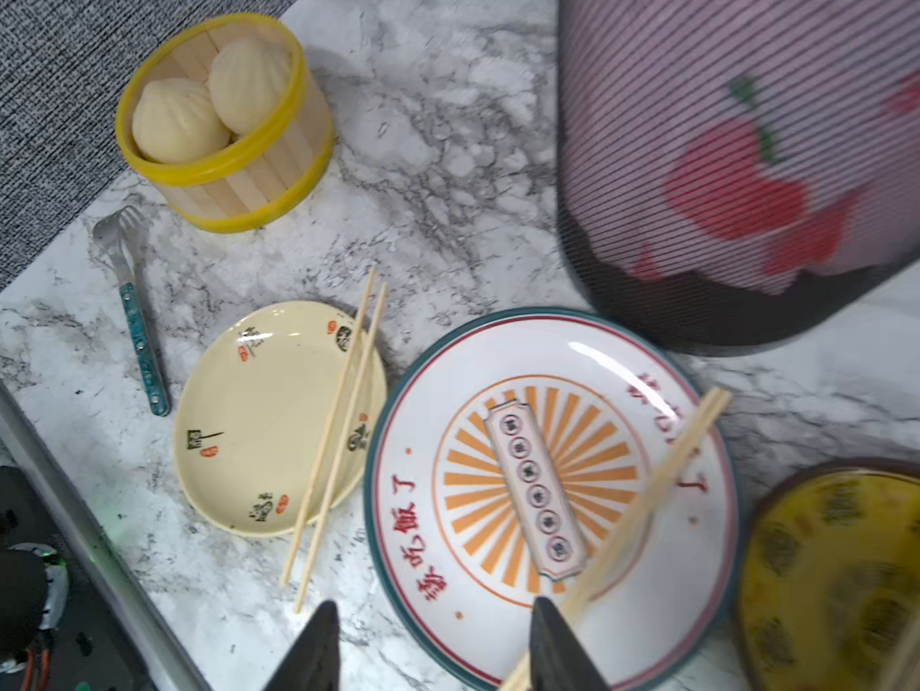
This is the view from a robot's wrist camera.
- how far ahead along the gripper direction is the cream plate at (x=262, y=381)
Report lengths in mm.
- 226 millimeters
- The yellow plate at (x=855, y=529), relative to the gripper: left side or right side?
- right
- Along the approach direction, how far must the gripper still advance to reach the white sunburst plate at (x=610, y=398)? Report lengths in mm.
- 177 millimeters
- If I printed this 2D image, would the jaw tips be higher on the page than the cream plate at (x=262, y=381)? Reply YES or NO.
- NO
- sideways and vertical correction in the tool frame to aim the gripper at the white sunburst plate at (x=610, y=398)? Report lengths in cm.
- right by 10.4 centimeters, down by 4.6 centimeters
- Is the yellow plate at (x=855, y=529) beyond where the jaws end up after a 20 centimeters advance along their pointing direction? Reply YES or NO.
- NO
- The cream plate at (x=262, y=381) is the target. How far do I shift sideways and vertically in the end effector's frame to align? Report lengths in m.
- left by 0.129 meters, down by 0.062 meters
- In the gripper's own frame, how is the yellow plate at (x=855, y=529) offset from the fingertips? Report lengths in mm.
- right by 215 millimeters, down by 82 millimeters, forward by 113 millimeters
